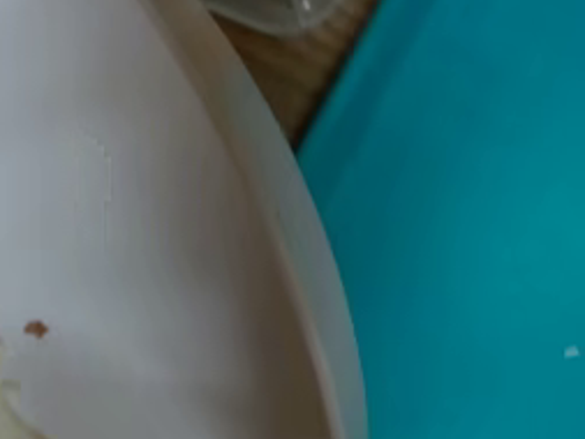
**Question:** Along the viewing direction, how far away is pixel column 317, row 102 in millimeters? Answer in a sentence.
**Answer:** It's roughly 253mm from the lens.

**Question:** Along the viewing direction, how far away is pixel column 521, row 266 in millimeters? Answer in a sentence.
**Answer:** It's roughly 250mm from the lens.

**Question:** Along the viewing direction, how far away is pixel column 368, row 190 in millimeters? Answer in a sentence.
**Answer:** It's roughly 252mm from the lens.

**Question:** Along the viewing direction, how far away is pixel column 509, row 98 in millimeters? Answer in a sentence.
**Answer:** It's roughly 248mm from the lens.

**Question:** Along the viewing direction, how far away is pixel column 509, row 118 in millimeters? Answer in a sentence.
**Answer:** It's roughly 248mm from the lens.

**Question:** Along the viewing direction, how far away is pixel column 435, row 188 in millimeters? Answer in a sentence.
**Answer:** It's roughly 251mm from the lens.

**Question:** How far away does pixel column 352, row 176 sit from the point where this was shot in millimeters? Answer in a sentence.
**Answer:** It's roughly 252mm from the lens.

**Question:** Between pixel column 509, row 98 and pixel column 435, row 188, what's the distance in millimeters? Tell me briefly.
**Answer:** About 39mm apart.

